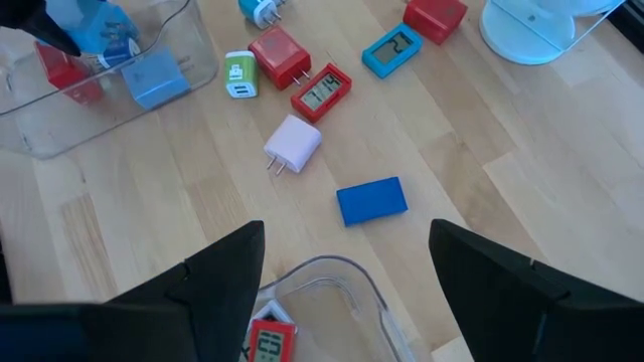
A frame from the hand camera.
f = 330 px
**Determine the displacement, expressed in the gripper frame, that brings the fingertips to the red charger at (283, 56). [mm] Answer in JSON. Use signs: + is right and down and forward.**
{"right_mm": -52, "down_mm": -56, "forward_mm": 284}

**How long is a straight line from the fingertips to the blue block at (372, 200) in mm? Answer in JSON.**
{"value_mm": 210}

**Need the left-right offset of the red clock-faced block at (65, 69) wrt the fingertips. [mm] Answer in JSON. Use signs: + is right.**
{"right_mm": -277}

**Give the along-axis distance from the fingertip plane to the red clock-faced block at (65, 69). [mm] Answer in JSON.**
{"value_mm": 260}

